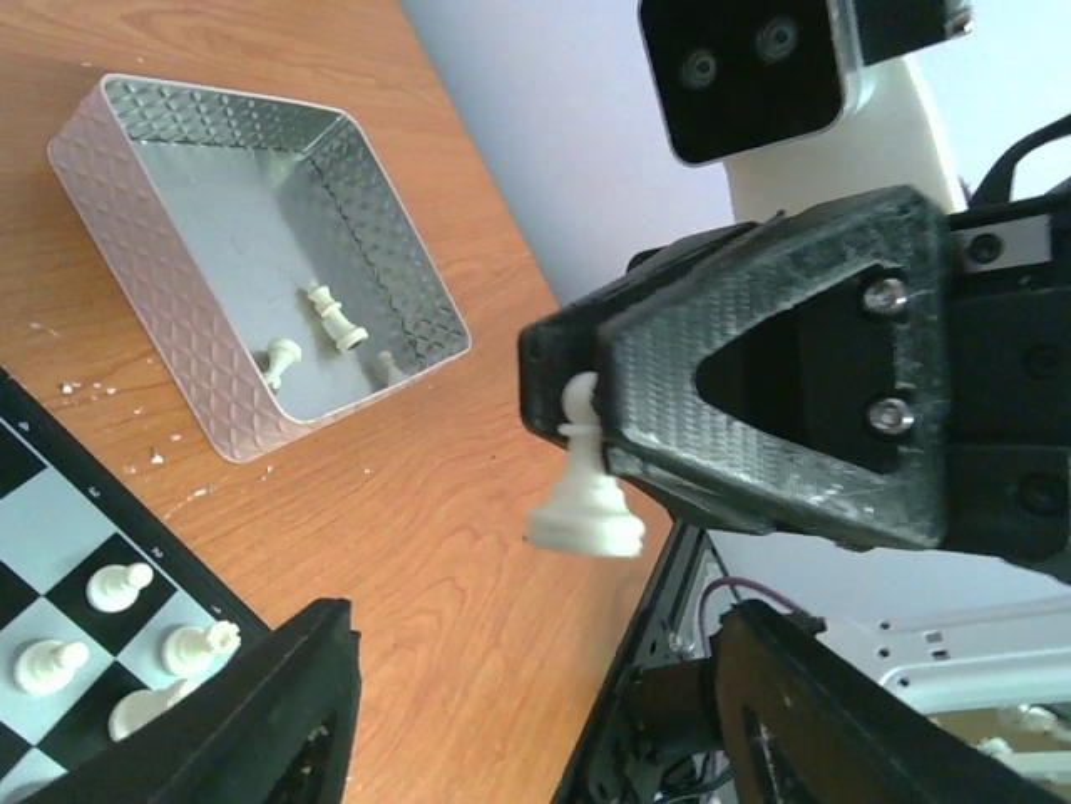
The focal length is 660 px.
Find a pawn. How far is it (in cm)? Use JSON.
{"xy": [583, 493], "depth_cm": 8.6}
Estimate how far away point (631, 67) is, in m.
0.66
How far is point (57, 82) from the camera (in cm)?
30.7
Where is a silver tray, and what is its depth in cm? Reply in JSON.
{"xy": [148, 220], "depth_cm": 27.2}
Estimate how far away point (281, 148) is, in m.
0.41
